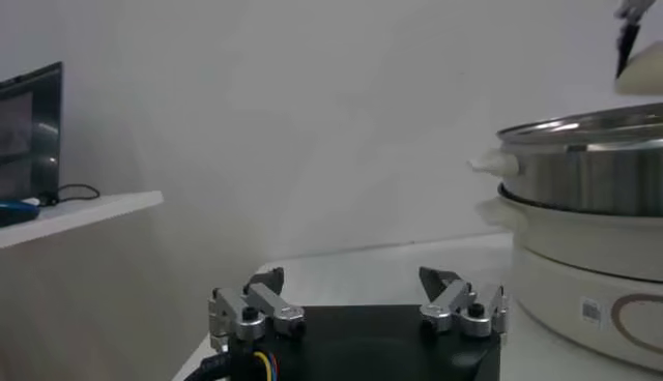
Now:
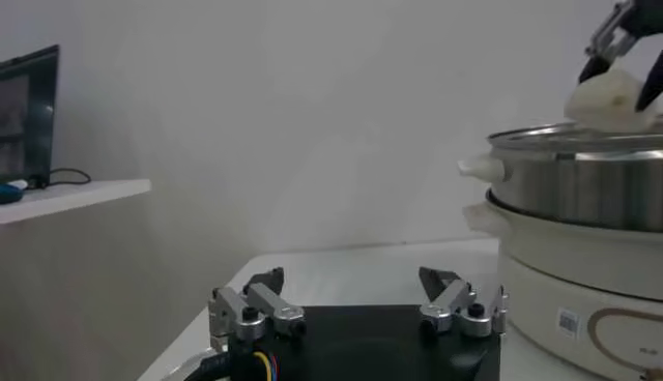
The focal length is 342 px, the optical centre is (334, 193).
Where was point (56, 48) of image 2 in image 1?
[59, 65]
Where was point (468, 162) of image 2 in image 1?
[480, 158]
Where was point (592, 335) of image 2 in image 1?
[616, 323]
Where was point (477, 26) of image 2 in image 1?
[474, 24]
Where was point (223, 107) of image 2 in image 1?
[226, 116]
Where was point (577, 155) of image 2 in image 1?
[589, 147]
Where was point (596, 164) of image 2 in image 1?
[608, 154]
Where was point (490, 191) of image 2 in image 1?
[502, 185]
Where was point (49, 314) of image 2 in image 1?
[59, 331]
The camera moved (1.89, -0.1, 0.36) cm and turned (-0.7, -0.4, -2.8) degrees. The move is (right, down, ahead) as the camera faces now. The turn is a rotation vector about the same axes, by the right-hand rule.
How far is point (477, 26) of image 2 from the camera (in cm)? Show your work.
Same point in image 1: (474, 24)
Lens distortion: small
With the camera's turn undone = (474, 24) rotated by (0.7, 0.4, 2.8) degrees = (486, 25)
Parallax in x = 486 - 477 = 9 px, too small to triangulate
Depth: about 61.4 cm
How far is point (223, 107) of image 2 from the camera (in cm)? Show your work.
Same point in image 1: (226, 116)
Lens distortion: small
With the camera's turn undone = (226, 116) rotated by (0.7, 0.4, 2.8) degrees = (232, 107)
Parallax in x = 232 - 223 = 9 px, too small to triangulate
Depth: about 70.5 cm
